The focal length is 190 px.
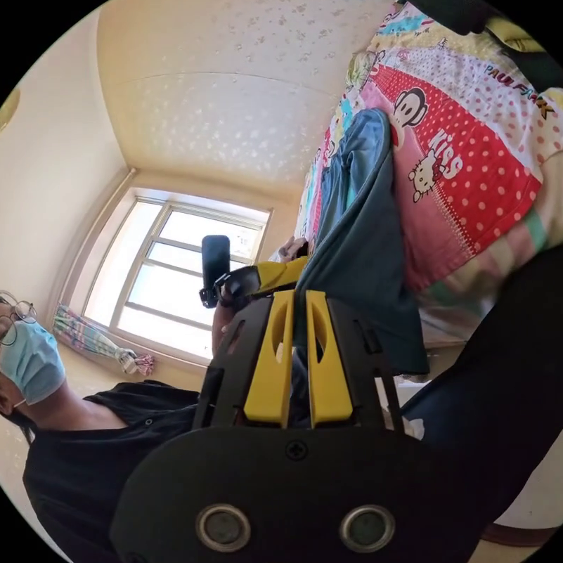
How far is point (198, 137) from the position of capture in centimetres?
159.0

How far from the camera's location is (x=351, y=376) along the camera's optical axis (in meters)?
0.064

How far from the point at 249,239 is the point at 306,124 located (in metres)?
1.356

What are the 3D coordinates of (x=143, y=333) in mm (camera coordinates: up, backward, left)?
(-510, -1730, 1473)

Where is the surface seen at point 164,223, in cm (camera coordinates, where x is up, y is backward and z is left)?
(75.5, -219.1, 147.2)

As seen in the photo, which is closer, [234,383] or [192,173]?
[234,383]

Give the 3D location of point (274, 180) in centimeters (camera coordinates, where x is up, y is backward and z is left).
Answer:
(108.2, -197.1, 8.6)

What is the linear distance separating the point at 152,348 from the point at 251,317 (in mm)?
2102

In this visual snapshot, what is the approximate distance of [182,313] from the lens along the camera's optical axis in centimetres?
185.8

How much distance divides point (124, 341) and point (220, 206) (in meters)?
1.796

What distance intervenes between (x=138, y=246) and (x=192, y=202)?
86.6 cm

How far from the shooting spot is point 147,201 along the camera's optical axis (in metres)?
2.255

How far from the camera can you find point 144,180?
6.807 feet

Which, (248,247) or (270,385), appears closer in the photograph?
(270,385)

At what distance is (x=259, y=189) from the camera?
2139 millimetres

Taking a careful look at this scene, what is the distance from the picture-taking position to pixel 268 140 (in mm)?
1531

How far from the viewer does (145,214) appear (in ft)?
7.312

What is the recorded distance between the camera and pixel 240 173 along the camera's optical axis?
1.974 metres

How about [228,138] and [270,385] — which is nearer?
[270,385]

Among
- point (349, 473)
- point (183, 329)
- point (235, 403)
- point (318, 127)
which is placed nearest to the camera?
point (349, 473)

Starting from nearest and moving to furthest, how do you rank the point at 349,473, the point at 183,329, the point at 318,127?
the point at 349,473, the point at 318,127, the point at 183,329

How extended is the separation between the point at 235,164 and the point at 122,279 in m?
1.832

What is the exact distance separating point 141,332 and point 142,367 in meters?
0.460
